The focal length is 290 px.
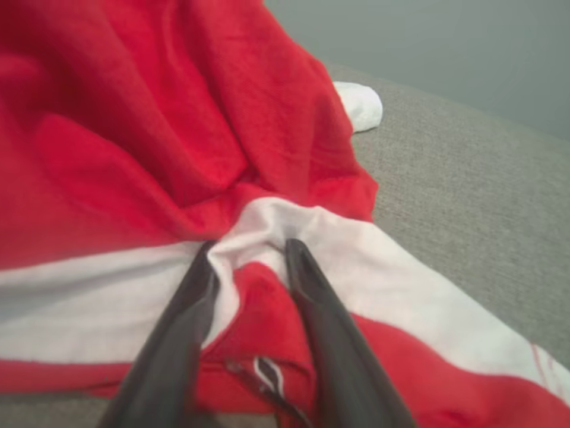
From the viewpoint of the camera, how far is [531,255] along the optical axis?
135mm

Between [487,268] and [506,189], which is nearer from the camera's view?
[487,268]

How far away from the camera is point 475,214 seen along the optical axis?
5.74 inches

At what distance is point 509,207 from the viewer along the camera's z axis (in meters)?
0.154

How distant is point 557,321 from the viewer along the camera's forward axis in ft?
0.378

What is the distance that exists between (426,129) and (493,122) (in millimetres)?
68

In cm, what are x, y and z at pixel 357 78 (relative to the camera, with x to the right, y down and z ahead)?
(5.5, -10.3, 23.1)

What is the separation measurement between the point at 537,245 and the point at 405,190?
0.211 ft

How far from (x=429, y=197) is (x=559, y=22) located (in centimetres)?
45.6

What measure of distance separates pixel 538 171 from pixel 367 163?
114 mm

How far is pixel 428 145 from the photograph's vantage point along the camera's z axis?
0.179 m

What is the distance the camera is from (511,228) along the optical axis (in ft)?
0.474

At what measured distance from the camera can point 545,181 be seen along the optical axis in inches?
7.00

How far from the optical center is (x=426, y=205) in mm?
143

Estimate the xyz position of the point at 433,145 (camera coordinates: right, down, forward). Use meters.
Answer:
(0.087, -0.040, 0.180)

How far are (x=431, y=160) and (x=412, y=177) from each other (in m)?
0.024

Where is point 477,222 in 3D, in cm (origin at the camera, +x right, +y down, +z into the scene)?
(9.0, 0.4, 14.2)

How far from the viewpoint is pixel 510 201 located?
0.158 meters

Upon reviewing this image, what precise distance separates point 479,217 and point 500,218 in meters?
0.012
